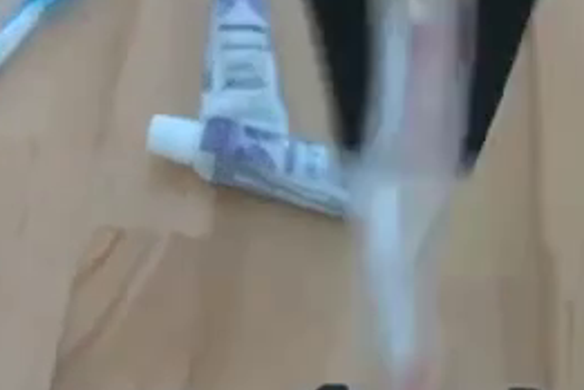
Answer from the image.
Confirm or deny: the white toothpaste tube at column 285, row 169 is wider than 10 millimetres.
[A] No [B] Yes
[B] Yes
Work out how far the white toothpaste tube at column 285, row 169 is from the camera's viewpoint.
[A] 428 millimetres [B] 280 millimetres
[B] 280 millimetres
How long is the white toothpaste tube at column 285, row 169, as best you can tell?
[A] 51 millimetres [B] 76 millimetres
[B] 76 millimetres
